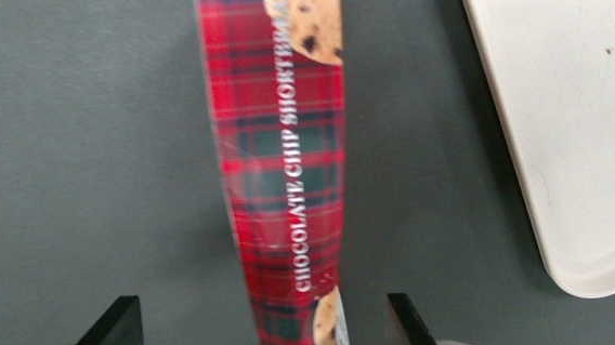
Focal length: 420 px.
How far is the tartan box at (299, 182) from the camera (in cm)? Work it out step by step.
True size ≈ 3.5 cm
Opposite edges: (224, 187), (344, 180)
Apparent size = √((344 - 224)² + (187 - 180)²) = 120 px
Distance = focal length × true size / apparent size = 420 × 3.5 / 120 = 12.2 cm
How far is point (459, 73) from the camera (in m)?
0.214
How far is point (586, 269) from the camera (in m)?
0.251
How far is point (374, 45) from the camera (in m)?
0.206
